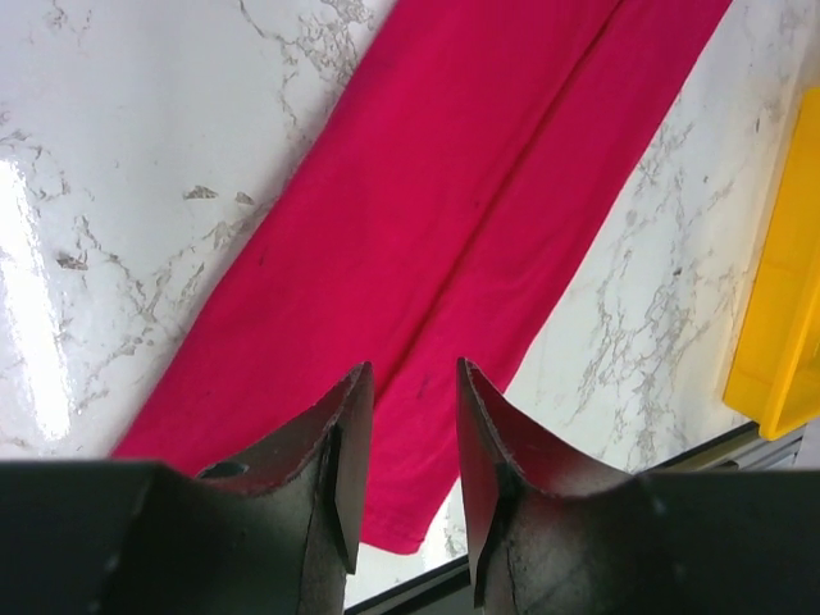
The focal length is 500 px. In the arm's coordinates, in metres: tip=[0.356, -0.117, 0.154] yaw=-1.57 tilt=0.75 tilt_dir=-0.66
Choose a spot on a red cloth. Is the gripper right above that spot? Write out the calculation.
Red cloth: at (426, 240)
Spot straight below the gripper: (282, 276)
Error right in the image ~ 0.088 m
Error up in the image ~ 0.011 m
Image right, in the arm's axes = (cos(yaw), sin(yaw)) = (cos(-1.57), sin(-1.57)) = (0.001, -1.000)
Image up, in the arm's axes = (-sin(yaw), cos(yaw)) = (1.000, 0.001)
Move = error right * image right + error up * image up = 0.088 * (0.001, -1.000) + 0.011 * (1.000, 0.001) = (0.011, -0.088) m
New position = tip + move = (0.356, -0.117) + (0.011, -0.088) = (0.367, -0.205) m
Distance to move = sqrt(0.011**2 + (-0.088)**2) = 0.089 m
Lined up (within 0.02 m)? 0.089 >= 0.02, so no
